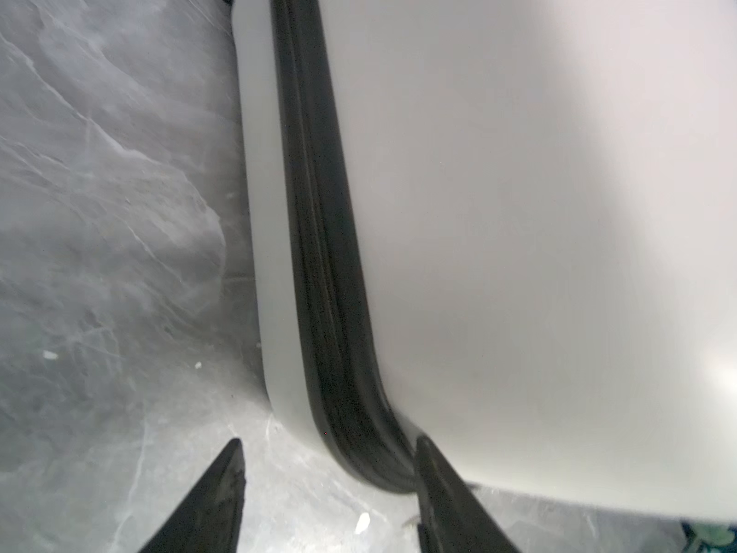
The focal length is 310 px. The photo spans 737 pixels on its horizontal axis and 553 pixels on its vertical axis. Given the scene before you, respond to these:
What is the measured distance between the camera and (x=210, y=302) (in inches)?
7.56

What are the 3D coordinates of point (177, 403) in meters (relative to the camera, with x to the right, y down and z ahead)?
(-0.110, 0.068, 0.165)

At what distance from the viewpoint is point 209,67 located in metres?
0.246

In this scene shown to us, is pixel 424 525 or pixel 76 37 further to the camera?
pixel 76 37

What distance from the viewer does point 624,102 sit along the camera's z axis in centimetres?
6.3

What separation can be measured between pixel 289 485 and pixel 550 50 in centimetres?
22.4

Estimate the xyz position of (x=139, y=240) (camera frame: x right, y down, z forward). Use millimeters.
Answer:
(-142, -21, 177)

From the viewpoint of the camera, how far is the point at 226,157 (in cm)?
23.1

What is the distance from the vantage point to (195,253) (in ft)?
0.641

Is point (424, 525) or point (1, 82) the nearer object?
point (424, 525)

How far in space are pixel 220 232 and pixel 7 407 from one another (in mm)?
135

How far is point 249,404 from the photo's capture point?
190mm

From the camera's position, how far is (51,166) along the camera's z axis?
0.159 metres

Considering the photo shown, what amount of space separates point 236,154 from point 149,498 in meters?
0.218

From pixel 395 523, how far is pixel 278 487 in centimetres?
10.0

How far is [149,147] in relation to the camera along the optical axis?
0.196m

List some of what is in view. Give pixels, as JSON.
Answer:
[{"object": "zipper band", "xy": [328, 287]}]
